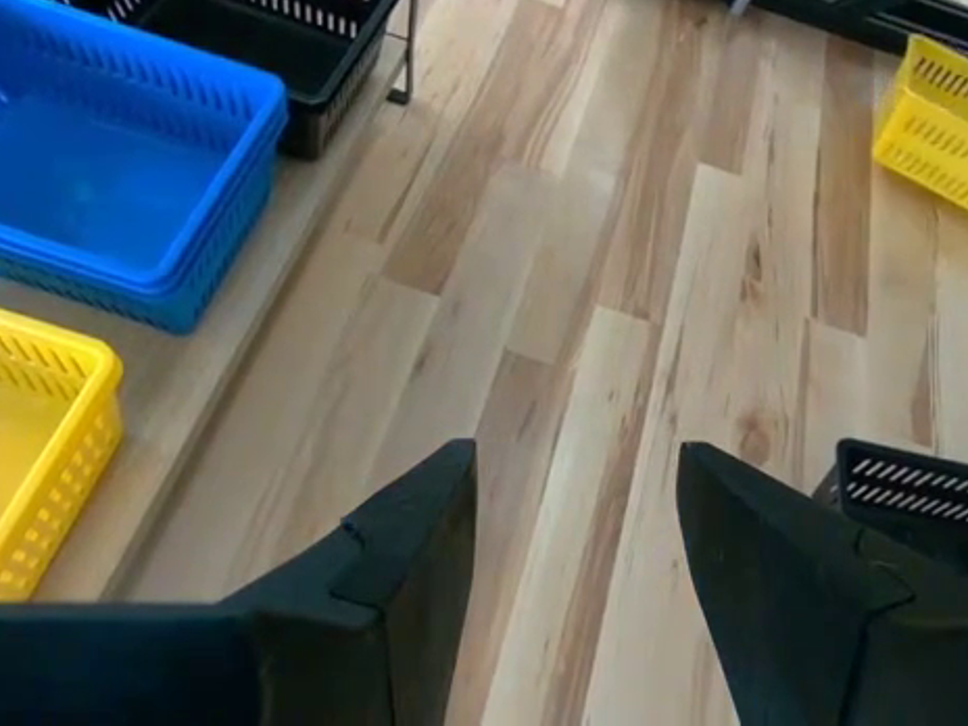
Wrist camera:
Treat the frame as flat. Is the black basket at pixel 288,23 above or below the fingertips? above
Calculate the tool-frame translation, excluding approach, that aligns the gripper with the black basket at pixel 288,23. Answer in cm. left by 16 cm, up by 11 cm
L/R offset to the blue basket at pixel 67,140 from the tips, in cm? left by 24 cm
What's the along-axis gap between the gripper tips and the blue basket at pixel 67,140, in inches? ~10 in
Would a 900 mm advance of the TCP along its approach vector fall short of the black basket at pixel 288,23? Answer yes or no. no
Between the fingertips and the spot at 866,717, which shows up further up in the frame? the fingertips
